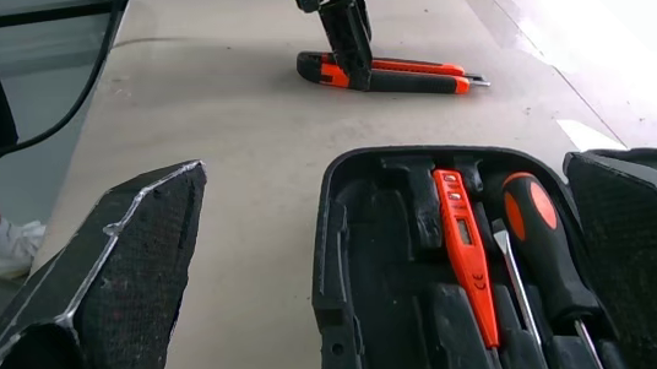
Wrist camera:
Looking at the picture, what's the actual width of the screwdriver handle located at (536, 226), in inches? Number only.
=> 0.9
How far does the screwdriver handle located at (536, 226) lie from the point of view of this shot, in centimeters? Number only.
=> 23.7
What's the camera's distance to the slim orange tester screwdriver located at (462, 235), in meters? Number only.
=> 0.237
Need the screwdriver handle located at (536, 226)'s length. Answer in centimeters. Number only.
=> 7.9
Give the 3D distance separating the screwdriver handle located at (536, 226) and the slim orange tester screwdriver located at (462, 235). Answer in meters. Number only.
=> 0.036
